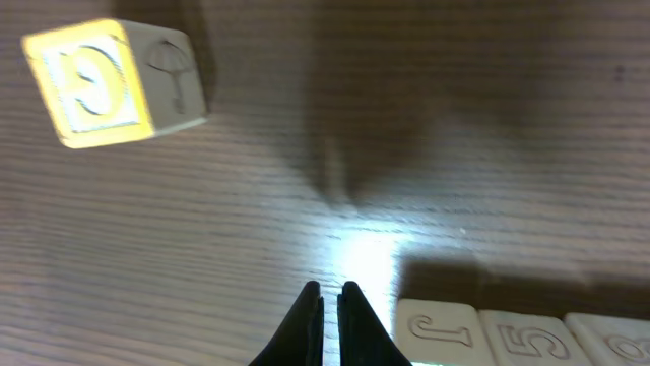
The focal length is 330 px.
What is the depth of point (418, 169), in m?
0.111
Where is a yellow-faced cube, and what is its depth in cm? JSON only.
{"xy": [114, 66], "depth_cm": 8.4}
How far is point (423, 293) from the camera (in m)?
0.126
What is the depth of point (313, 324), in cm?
7.7
